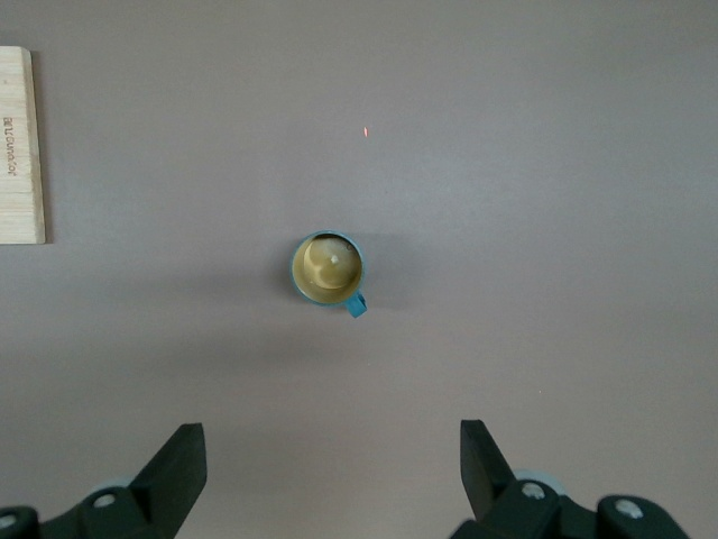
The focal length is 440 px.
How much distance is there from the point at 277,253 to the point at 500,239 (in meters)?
0.29

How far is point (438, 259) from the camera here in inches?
22.33

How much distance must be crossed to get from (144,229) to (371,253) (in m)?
0.30

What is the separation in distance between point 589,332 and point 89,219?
0.68 m

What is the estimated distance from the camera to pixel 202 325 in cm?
57.2

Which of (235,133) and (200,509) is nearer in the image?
(235,133)

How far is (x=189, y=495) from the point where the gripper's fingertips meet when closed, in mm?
53

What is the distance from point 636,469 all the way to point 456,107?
0.55 metres

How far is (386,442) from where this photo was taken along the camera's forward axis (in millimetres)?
589

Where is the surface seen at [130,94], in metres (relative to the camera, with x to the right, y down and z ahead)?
(-0.292, -0.223, 0.544)

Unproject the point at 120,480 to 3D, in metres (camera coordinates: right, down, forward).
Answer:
(-0.331, 0.286, 0.590)

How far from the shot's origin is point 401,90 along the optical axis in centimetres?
54.7

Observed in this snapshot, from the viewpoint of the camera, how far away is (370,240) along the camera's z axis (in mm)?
564

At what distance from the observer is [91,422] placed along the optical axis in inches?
22.90

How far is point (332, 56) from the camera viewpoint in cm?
54.2

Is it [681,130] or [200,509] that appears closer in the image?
[681,130]

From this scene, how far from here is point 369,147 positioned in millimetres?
553

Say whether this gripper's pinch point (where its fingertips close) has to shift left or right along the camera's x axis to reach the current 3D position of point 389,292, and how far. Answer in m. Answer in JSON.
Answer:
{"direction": "right", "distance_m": 0.047}

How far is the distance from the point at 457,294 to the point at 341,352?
17.0cm

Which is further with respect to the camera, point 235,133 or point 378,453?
point 378,453

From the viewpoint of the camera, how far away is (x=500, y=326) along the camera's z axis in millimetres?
576

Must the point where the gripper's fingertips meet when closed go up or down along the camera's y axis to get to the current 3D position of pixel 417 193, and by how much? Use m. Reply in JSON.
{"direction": "up", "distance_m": 0.159}

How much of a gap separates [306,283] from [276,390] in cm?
15.3

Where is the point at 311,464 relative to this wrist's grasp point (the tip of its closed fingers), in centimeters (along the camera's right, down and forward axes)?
(-5.8, 20.4, 42.7)

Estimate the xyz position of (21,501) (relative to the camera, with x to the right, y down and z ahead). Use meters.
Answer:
(-0.464, 0.314, 0.590)
